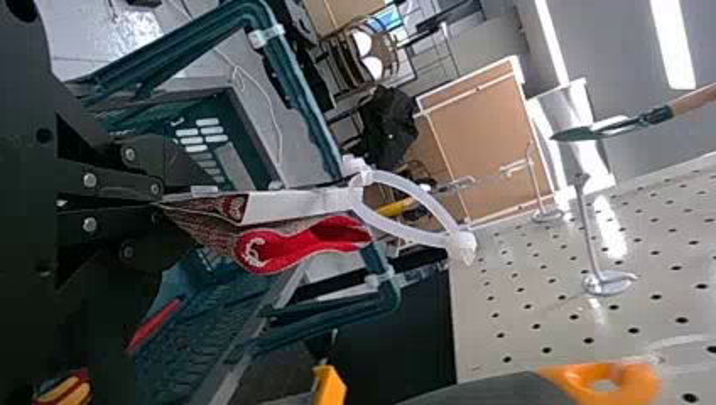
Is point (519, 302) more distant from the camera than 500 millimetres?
no
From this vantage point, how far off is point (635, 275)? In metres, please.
roughly 0.295 metres
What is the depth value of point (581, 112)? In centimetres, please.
roughly 345.6 centimetres
